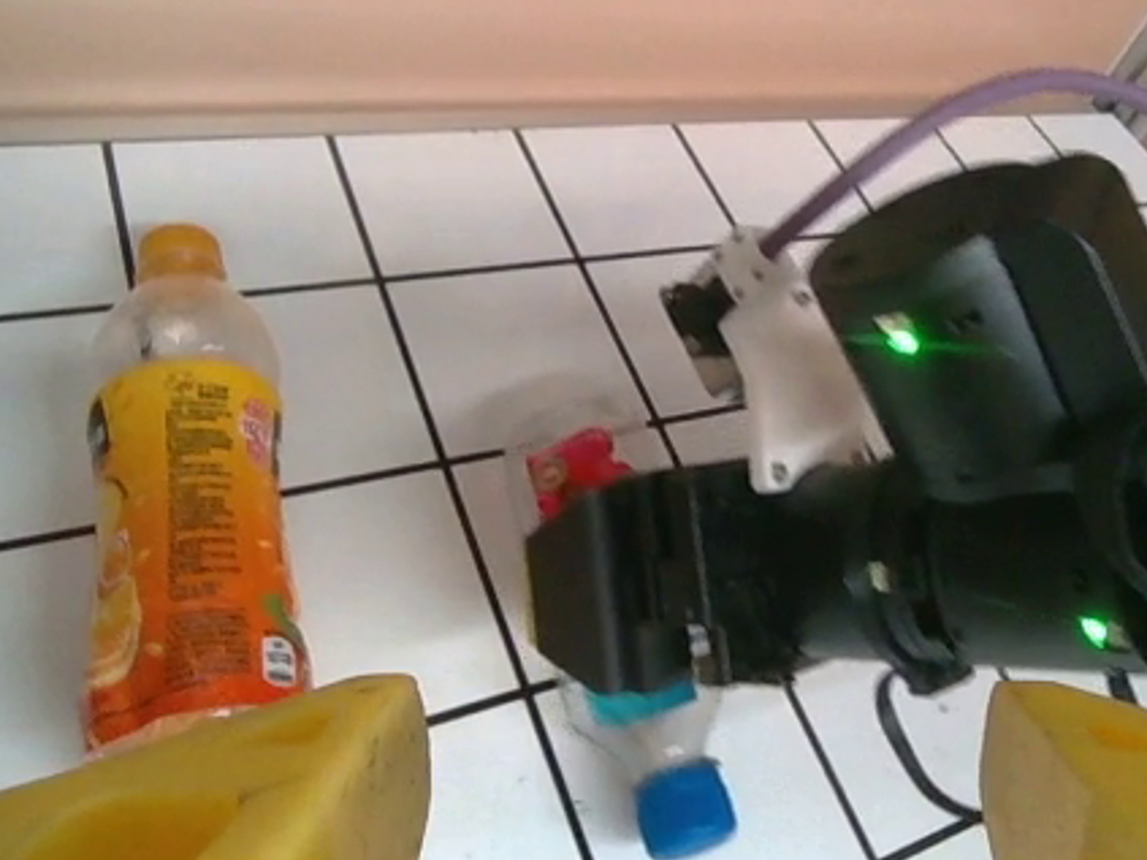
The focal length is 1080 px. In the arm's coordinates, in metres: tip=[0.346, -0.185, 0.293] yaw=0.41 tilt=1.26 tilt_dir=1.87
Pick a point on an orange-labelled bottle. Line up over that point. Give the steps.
Orange-labelled bottle: at (180, 497)
Spot straight below the gripper: below the image
Offset right in the image ≈ -0.091 m
Offset up in the image ≈ 0.152 m
Image right, in the arm's axes = (cos(yaw), sin(yaw)) = (cos(0.41), sin(0.41)) = (0.917, 0.399)
Image up, in the arm's axes = (-sin(yaw), cos(yaw)) = (-0.399, 0.917)
Move = offset right × image right + offset up × image up = -0.091 × (0.917, 0.399) + 0.152 × (-0.399, 0.917) = (-0.144, 0.103) m
Goal = tip + move = (0.346, -0.185) + (-0.144, 0.103) = (0.202, -0.082) m
Length of the move = √((-0.144)² + 0.103²) = 0.177 m
Lined up already (within 0.02 m)? 0.177 ≥ 0.02, so no
